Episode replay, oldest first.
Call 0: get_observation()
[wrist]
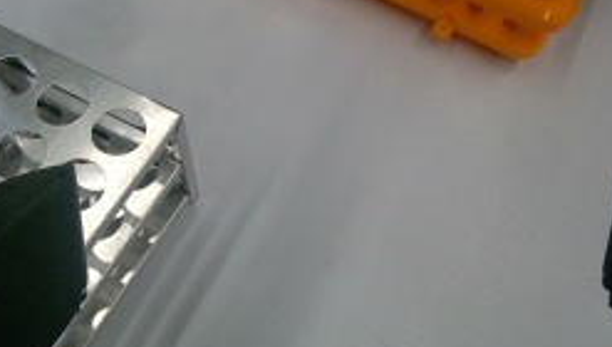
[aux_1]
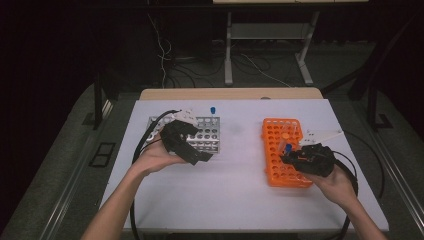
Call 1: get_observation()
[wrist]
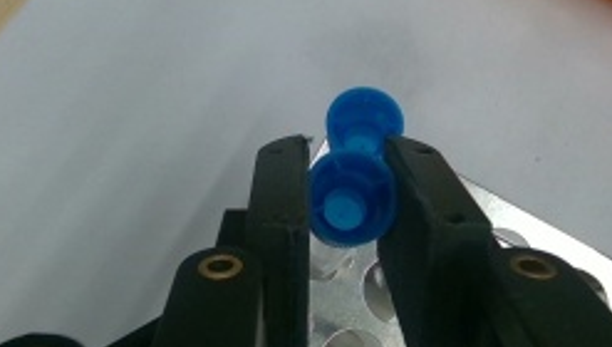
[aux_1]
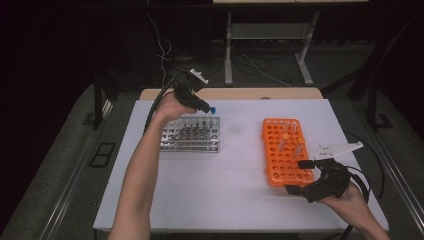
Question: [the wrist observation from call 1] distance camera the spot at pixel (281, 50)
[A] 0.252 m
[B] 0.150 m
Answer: A

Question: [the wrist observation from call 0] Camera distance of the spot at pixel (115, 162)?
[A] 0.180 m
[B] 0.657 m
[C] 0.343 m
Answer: A

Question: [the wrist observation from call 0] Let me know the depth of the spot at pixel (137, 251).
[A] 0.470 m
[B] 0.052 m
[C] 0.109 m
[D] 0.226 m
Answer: D

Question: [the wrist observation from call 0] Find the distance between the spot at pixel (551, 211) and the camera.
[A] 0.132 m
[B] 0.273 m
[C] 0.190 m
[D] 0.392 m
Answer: B

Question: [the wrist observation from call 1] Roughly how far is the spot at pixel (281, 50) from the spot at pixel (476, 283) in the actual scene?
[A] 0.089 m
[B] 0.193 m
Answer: B

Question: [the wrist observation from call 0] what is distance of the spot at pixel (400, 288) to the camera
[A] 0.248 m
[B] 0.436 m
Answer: A

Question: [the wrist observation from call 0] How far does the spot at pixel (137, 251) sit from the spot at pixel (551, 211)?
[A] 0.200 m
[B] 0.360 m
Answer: A

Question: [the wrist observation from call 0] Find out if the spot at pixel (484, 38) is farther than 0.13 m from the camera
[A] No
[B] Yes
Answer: B

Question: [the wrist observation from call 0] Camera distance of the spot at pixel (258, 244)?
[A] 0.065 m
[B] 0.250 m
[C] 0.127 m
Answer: B

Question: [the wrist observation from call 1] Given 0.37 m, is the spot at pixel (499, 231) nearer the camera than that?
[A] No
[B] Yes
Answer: B

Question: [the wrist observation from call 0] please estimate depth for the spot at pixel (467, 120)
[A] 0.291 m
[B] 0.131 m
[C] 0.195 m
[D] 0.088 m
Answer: A

